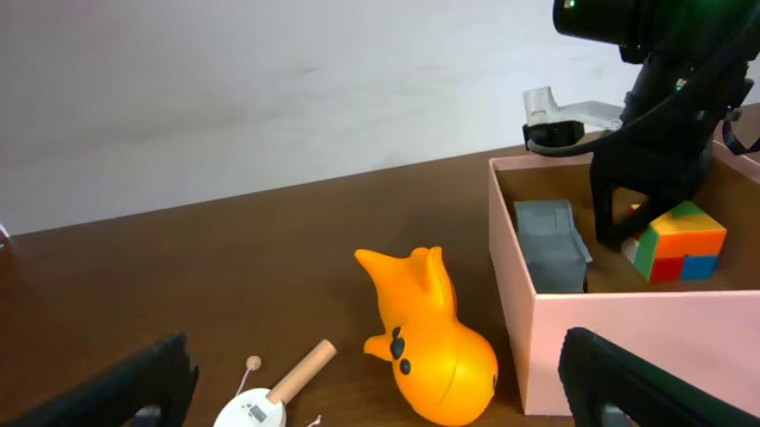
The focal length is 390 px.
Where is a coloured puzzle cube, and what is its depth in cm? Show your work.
Location: (671, 253)
Edges: (657, 218), (702, 279)
Size in the image = √((702 - 657)² + (279 - 218)²) = 76 px
Physical size ≈ 6.2 cm
Depth = focal length × physical size / size in the image = 390 × 6.2 / 76 = 31.8 cm
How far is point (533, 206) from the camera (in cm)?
31.3
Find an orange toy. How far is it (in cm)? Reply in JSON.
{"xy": [439, 355], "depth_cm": 22.3}
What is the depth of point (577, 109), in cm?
31.1
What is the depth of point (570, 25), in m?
0.292
